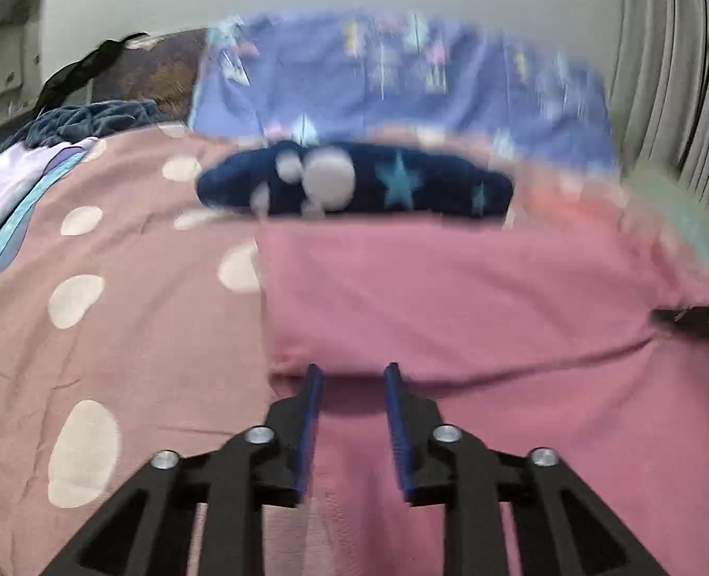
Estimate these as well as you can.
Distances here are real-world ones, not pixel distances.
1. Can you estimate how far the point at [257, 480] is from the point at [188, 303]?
Around 7.4 inches.
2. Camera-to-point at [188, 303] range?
Around 8.6 inches.
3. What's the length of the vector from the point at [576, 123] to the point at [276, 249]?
Around 48.2 inches.
